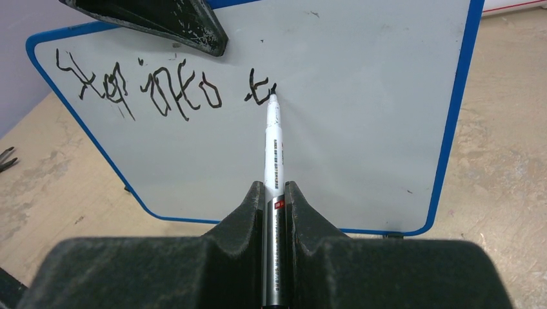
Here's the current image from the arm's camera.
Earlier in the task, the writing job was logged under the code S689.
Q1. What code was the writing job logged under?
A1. The writing job was logged under the code S689.

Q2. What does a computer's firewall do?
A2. A firewall monitors network traffic and blocks connections that its rules do not allow.

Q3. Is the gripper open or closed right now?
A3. Closed on an object

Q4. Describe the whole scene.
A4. A black gripper holds a mostly white marker with its tip at a whiteboard that has a blue edge. A line of dark handwriting runs across the upper left of the board, and a black object overlaps its top edge. The board is above a light tan surface.

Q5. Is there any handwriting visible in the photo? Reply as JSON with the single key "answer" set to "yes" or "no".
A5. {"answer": "yes"}

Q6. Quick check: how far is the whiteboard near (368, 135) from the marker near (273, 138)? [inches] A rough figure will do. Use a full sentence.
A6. The Euclidean distance from the whiteboard near (368, 135) to the marker near (273, 138) measures 3 inches.

